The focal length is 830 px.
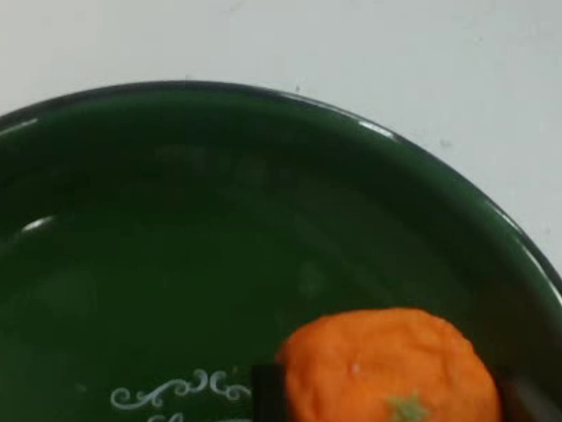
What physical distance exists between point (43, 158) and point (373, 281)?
0.103 metres

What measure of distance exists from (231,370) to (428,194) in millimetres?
75

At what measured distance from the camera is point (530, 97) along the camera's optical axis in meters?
0.286

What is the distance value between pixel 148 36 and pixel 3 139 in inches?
3.07

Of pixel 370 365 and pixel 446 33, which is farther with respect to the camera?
pixel 446 33

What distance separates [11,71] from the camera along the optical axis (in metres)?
0.286

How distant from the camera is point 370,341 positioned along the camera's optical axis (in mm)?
175

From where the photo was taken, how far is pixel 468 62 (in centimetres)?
29.2

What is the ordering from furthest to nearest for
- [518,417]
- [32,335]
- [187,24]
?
[187,24], [32,335], [518,417]

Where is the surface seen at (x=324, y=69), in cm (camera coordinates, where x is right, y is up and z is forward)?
(1.5, 4.8, 29.0)

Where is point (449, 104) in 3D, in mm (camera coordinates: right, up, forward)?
(56, 35, 284)

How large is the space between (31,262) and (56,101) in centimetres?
4.8

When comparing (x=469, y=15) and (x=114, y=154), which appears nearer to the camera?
(x=114, y=154)

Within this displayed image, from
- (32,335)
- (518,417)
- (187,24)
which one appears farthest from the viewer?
(187,24)

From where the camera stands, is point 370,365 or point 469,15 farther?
point 469,15

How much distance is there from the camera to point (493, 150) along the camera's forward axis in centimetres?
27.6

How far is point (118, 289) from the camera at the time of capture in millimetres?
246

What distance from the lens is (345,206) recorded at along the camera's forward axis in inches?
9.89

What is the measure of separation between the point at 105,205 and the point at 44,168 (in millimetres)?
21

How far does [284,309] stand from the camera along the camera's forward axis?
245 millimetres

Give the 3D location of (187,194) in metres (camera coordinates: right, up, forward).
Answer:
(-0.029, 0.005, 0.255)

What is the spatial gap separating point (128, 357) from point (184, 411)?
2.3 cm

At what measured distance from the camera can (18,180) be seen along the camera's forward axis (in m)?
0.242
